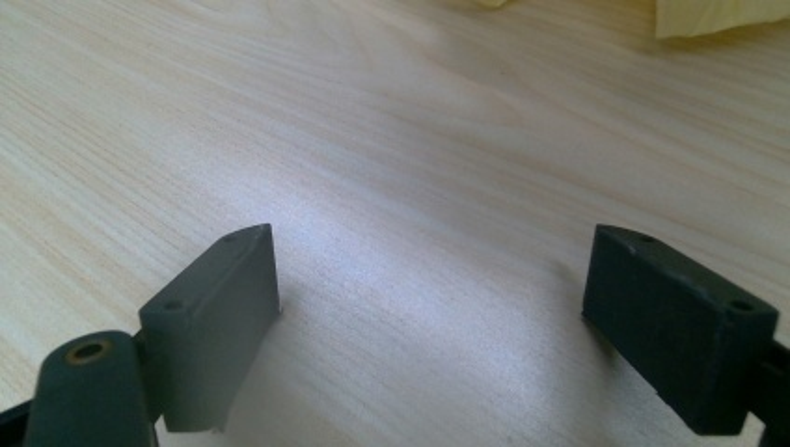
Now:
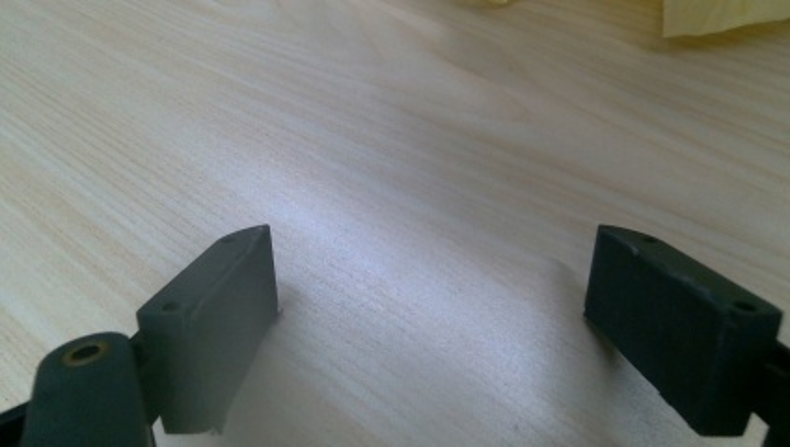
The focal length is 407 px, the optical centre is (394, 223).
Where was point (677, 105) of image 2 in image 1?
[670, 108]
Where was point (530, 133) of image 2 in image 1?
[522, 138]
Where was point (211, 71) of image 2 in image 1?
[200, 78]
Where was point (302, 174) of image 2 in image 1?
[293, 182]
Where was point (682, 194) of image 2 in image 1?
[676, 199]
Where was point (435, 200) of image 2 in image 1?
[427, 207]
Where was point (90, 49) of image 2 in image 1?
[77, 56]
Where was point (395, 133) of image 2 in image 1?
[387, 139]
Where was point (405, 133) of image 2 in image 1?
[396, 139]
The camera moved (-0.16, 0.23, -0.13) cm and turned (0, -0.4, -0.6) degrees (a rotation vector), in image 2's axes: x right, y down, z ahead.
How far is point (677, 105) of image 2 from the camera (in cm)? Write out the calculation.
Same point in image 1: (670, 108)
Lens distortion: small
Without the rotation = (670, 108) rotated by (0, 0.4, 0.6) degrees = (675, 110)
Disparity in y = 110 - 105 = 5 px, too small to triangulate
Depth ~ 13.6 cm
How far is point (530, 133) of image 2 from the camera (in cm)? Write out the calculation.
Same point in image 1: (522, 138)
Lens distortion: small
Without the rotation = (522, 138) rotated by (0, 0.4, 0.6) degrees = (526, 139)
Disparity in y = 139 - 133 = 6 px, too small to triangulate
Depth ~ 13.0 cm
